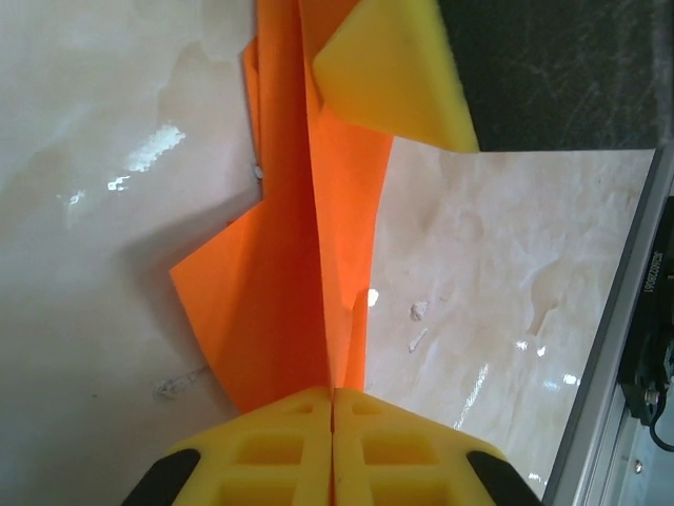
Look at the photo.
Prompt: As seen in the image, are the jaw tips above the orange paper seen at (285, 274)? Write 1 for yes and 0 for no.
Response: 0.

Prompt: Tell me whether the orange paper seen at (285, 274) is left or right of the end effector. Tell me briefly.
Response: Looks like left.

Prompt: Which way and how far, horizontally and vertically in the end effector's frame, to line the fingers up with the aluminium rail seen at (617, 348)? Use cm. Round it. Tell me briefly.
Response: You'd move 20 centimeters right and 11 centimeters down.

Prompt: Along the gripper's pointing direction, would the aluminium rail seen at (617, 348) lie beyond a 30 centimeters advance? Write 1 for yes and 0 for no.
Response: 0

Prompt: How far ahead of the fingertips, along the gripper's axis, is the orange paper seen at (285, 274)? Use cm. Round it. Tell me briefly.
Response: About 2 centimeters, forward only.

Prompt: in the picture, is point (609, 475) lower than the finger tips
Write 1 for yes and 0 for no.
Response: 1.

